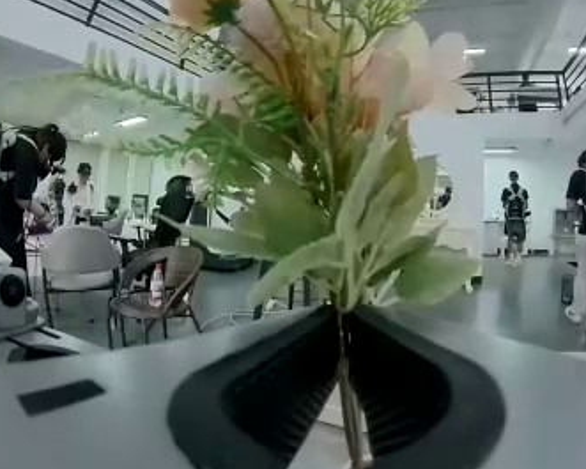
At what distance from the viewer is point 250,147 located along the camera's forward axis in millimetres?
113

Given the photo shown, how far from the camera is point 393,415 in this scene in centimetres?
8.2

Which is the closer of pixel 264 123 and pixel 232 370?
pixel 232 370

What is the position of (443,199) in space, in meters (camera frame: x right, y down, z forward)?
(1.822, -0.377, 2.915)

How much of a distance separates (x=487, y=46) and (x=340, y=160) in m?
6.709

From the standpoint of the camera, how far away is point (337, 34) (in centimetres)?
9.3

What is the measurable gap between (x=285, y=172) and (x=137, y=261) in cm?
189.6

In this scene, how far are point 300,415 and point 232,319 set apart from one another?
248.3 centimetres

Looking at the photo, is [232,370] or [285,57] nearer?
[232,370]

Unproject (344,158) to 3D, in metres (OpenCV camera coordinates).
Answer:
(0.021, -0.031, 0.105)

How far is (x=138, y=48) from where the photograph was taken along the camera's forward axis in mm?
2952

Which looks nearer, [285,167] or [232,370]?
[232,370]

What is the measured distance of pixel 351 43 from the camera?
0.306 ft

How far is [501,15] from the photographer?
292.6 centimetres

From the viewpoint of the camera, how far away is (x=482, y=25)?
3.406 meters

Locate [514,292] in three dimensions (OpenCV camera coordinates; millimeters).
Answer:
(2471, 810, 2489)

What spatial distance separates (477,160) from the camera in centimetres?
272.8

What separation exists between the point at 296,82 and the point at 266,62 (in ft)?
0.055

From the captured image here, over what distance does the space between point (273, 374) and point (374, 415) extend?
4.7 cm

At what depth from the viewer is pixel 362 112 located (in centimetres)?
10.0

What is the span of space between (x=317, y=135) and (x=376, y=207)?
0.128 ft
